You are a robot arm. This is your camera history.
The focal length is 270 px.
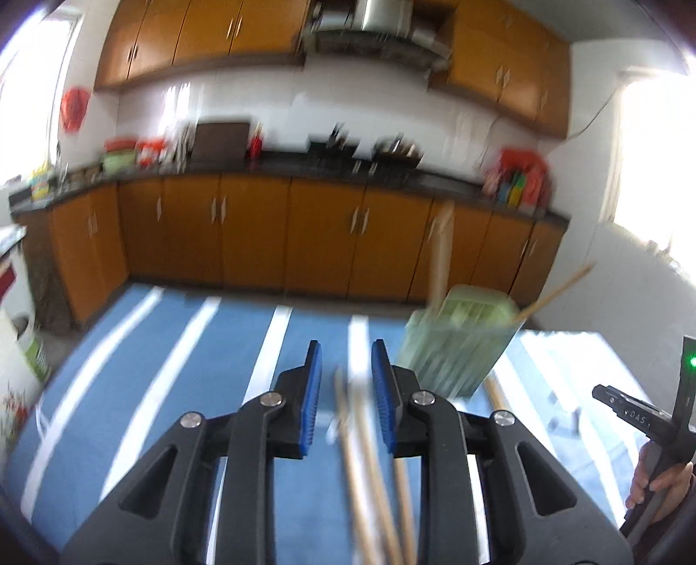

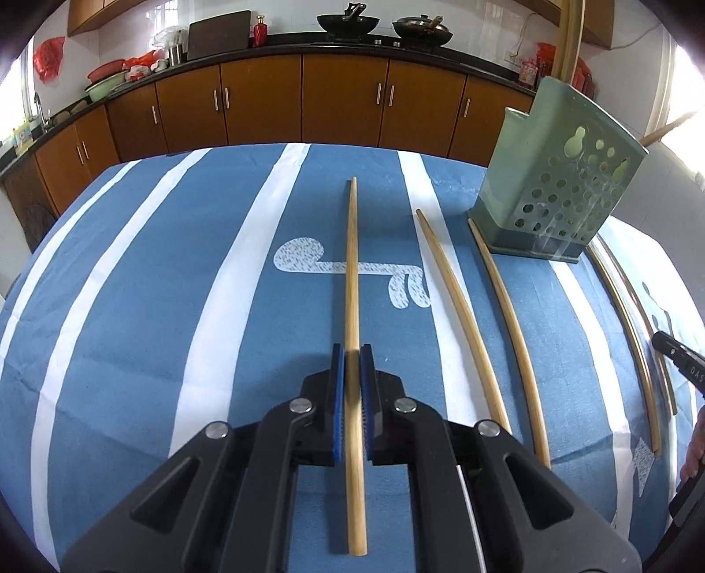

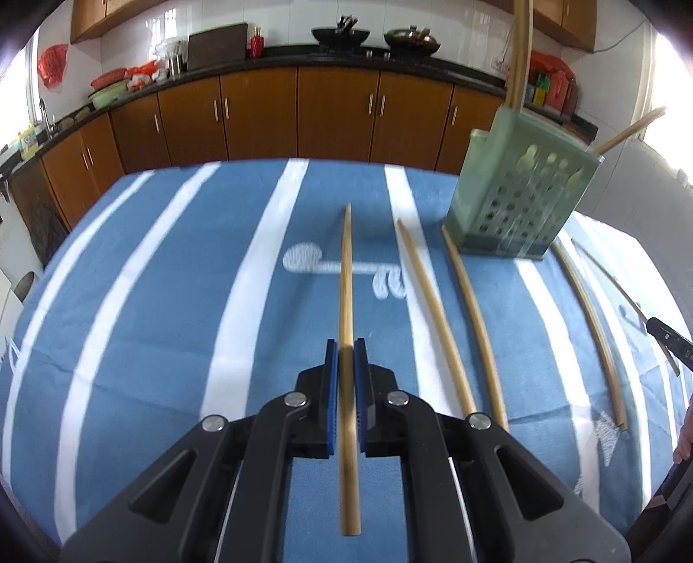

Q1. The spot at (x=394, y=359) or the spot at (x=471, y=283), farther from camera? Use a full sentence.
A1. Of the spot at (x=394, y=359) and the spot at (x=471, y=283), the more distant from the viewpoint is the spot at (x=471, y=283).

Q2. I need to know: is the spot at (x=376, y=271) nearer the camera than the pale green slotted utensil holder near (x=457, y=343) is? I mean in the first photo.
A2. no

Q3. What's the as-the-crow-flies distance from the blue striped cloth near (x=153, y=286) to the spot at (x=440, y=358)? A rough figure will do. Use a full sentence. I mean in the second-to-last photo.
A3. The blue striped cloth near (x=153, y=286) and the spot at (x=440, y=358) are 18 centimeters apart.

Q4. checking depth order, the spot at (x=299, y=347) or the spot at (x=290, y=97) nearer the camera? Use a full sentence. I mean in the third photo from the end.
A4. Looking at the spot at (x=299, y=347) and the spot at (x=290, y=97), the camera sits closer to the spot at (x=299, y=347).

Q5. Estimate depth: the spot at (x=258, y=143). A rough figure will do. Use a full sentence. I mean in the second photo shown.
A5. The photo places the spot at (x=258, y=143) at a depth of 113 centimeters.

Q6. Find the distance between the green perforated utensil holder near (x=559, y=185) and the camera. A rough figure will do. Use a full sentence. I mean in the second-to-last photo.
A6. The distance between the lens and the green perforated utensil holder near (x=559, y=185) is 14 centimeters.

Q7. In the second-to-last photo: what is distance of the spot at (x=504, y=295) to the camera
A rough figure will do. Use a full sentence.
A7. By my estimate, the spot at (x=504, y=295) is 16 centimeters from the camera.

